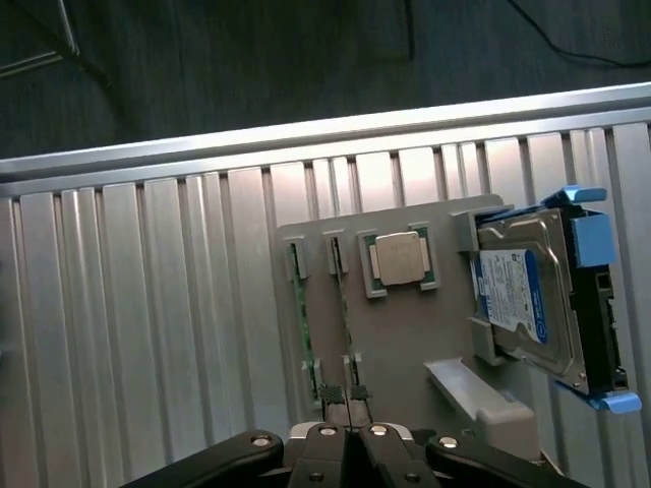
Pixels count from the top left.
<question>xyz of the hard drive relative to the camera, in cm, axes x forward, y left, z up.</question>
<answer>(23.5, -12.8, -1.6)</answer>
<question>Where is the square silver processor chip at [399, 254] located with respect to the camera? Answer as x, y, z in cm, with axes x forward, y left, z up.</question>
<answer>(34.5, -6.4, -0.5)</answer>
